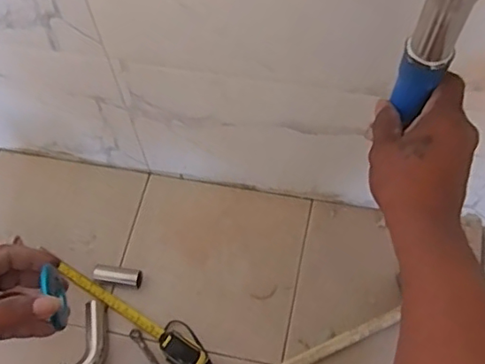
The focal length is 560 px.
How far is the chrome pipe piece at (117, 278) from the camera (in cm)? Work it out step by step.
Opposite edges: (92, 272), (142, 280)
True size ≈ 8.5 cm
Apparent size = √((142 - 92)² + (280 - 272)²) = 51 px
Distance from the camera = focal length · true size / apparent size = 560 · 8.5 / 51 = 93.3 cm
